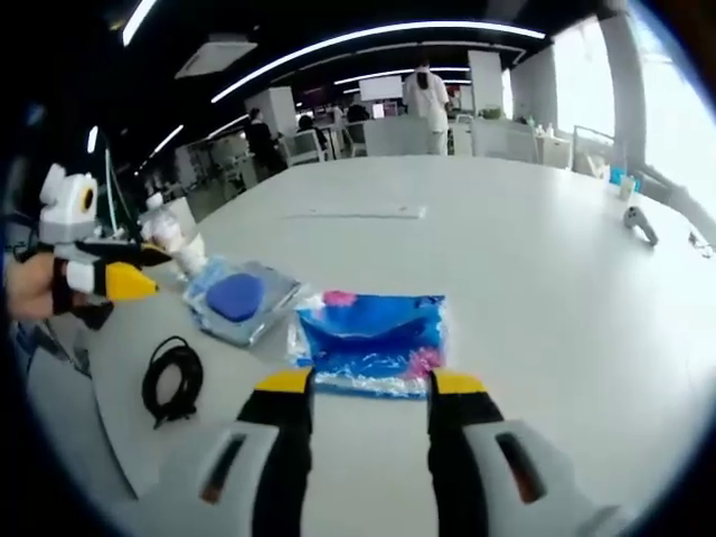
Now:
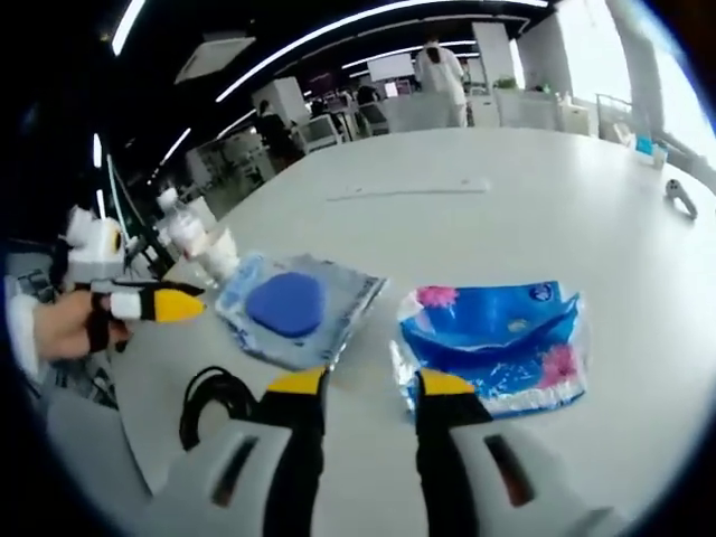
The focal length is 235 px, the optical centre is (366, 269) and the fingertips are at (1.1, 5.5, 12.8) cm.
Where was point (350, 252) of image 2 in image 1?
[295, 262]
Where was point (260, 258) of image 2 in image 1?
[222, 261]
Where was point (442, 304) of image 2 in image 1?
[339, 305]
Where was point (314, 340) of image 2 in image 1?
[249, 323]
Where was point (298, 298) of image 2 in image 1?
[243, 293]
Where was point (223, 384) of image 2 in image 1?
[182, 353]
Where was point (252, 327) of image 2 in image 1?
[208, 312]
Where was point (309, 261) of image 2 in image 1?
[257, 266]
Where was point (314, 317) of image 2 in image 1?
[252, 307]
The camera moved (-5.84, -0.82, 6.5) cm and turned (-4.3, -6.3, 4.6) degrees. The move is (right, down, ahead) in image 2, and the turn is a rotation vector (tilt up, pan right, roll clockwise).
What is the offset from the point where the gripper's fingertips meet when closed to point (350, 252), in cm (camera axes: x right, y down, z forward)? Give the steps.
Match in image 1: (295, 262)
Lens distortion: too large to triangulate
Depth by eye ≈ 28.7 cm
Right of the camera = (x − centre x) × depth ÷ focal length = (350 − 366) × 28.7 ÷ 235 = -2.0 cm
Down from the camera = (y − centre y) × depth ÷ focal length = (252 − 269) × 28.7 ÷ 235 = -2.1 cm
Offset = (right, down, depth) − fingertips = (-2.0, -2.1, 28.7) − (1.1, 5.5, 12.8) = (-3.1, -7.6, 15.9) cm
Would closing now pinch that exact spot? no
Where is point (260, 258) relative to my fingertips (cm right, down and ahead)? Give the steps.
Match in image 1: (222, 261)
Lens distortion: too large to triangulate
Depth by eye ≈ 29.6 cm
Right of the camera ≈ -14.4 cm
Down from the camera ≈ -1.4 cm
Offset = (right, down, depth) − fingertips = (-14.4, -1.4, 29.6) − (1.1, 5.5, 12.8) = (-15.5, -6.9, 16.8) cm
Would closing now pinch that exact spot? no
